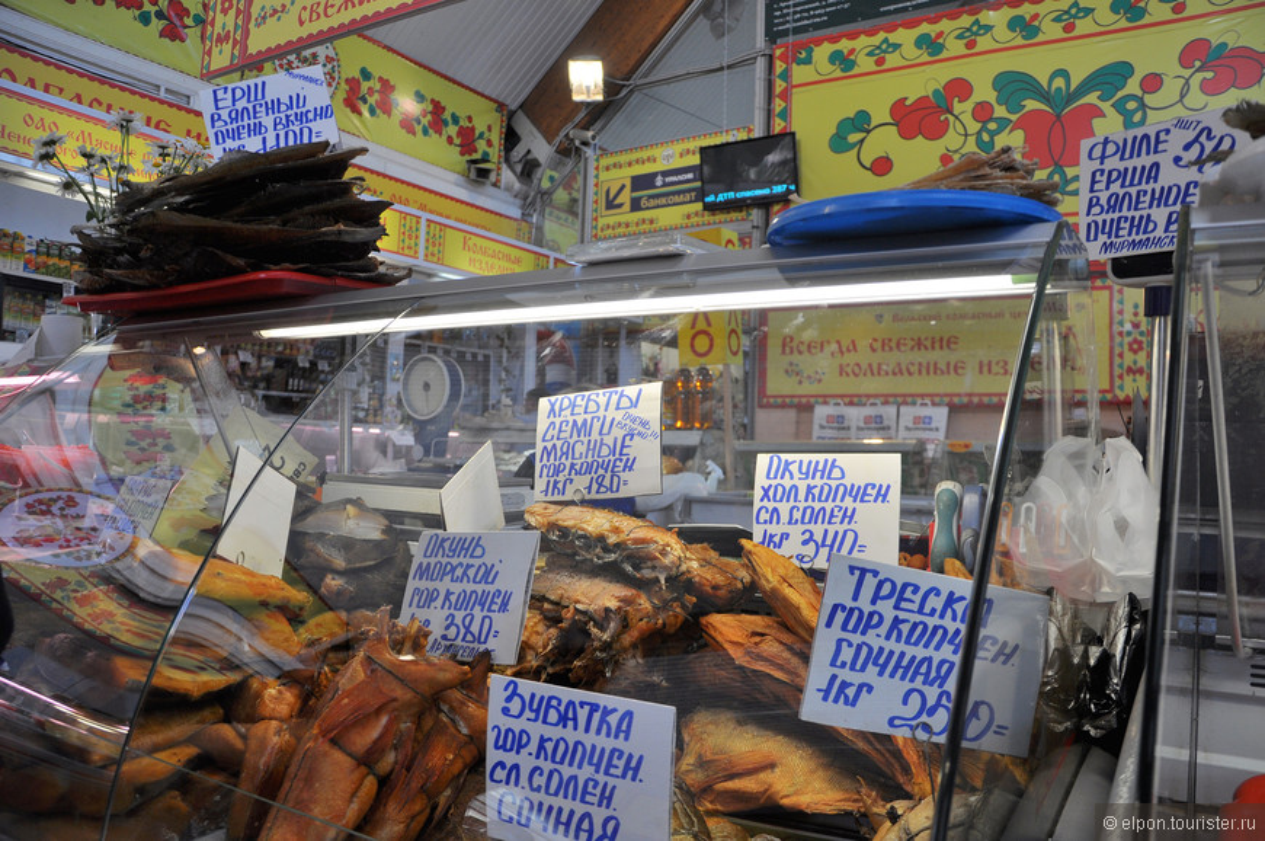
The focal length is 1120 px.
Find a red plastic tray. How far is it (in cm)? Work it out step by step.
Position in the image: (217, 294)
Endpoints: (66, 303), (380, 285)
Span in the image = sqrt((380 - 66)^2 + (303 - 285)^2) = 315 px
Actual span: about 45.6 cm
Depth = focal length * actual span / span in the image = 1120 * 45.6 / 315 = 162.1 cm
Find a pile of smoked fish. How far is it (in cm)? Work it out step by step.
Position in the image: (239, 223)
Endpoints: (82, 243), (390, 205)
Span in the image = sqrt((390 - 82)^2 + (243 - 205)^2) = 310 px
Actual span: about 45.7 cm
Depth = focal length * actual span / span in the image = 1120 * 45.7 / 310 = 165.1 cm
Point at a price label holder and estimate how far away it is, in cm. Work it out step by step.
Position in the image: (922, 655)
Endpoints: (814, 635), (1038, 678)
Span in the image = sqrt((1038 - 814)^2 + (678 - 635)^2) = 228 px
Actual span: about 20.9 cm
Depth = focal length * actual span / span in the image = 1120 * 20.9 / 228 = 102.7 cm
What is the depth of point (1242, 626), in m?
0.97
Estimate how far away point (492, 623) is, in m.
1.20
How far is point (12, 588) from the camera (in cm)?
140.2
